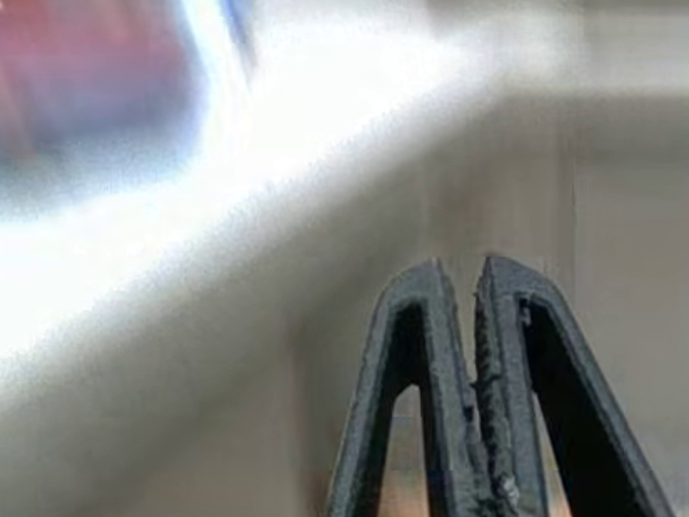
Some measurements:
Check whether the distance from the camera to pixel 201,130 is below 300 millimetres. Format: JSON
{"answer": false}
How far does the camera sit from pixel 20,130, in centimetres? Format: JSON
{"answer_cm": 43.5}
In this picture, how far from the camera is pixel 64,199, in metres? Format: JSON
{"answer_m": 0.421}
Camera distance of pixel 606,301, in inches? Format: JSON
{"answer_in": 31.9}
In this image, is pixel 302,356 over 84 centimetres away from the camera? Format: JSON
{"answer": false}
